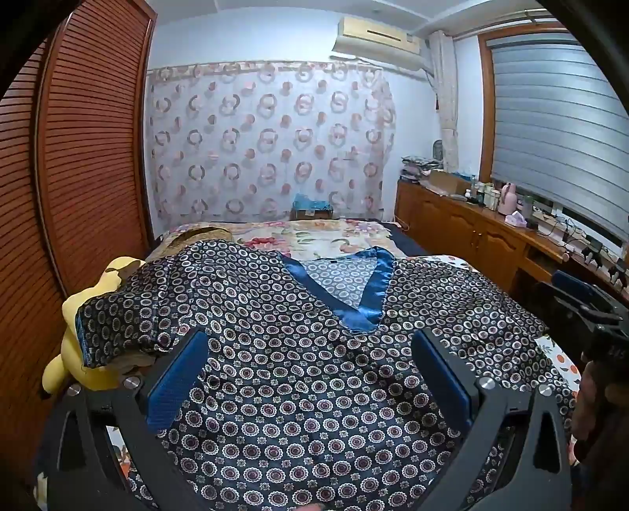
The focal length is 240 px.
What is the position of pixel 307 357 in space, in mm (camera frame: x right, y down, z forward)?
(-1, 109, 269)

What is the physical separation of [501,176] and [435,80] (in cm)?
114.1

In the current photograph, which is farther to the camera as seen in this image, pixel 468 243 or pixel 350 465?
pixel 468 243

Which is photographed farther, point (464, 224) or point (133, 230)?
point (464, 224)

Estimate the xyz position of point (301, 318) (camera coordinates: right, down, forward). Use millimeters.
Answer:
(-9, 75, 328)

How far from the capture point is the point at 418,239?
1965 mm

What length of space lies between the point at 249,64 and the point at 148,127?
40.85 inches

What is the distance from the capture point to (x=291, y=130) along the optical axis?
1836 millimetres

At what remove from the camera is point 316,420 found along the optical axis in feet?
0.65

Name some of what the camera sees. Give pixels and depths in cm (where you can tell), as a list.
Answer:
- floral sheet [315,236]: 128.0 cm
- wooden cabinet [472,228]: 132.0 cm
- louvred wooden wardrobe [79,157]
- yellow plush toy [79,354]
- small box [311,208]: 199.1 cm

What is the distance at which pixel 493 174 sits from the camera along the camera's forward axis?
1463mm

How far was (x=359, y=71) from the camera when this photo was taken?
1637mm

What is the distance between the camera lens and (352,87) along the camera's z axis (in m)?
1.71

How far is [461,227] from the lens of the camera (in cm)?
142.3

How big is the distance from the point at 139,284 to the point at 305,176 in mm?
1923

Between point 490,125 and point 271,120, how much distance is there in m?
1.85

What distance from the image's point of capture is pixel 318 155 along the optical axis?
1968 mm
